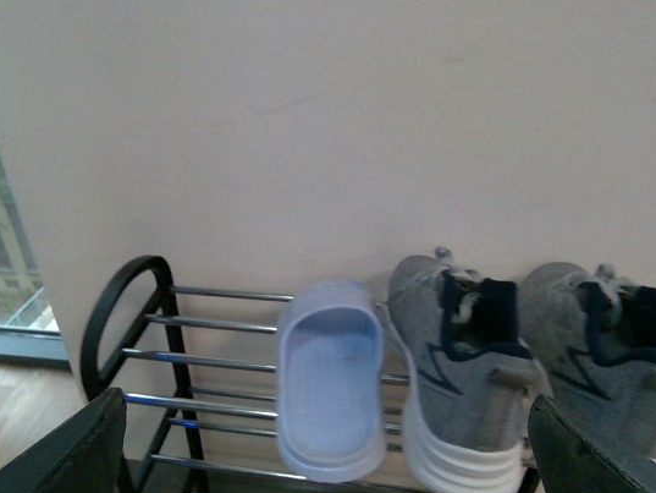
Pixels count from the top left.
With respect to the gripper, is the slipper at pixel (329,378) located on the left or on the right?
Easy: right.
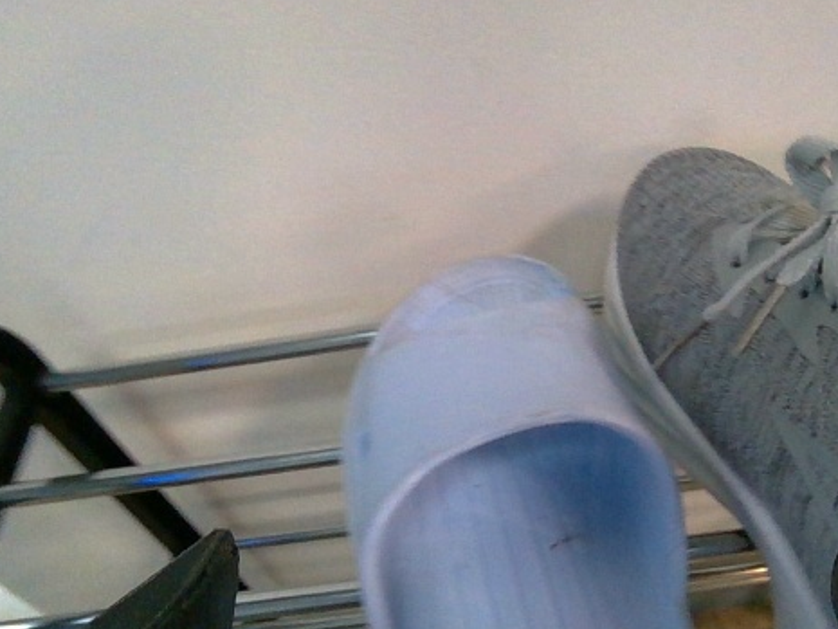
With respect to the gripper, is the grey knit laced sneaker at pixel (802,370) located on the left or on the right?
Easy: right.
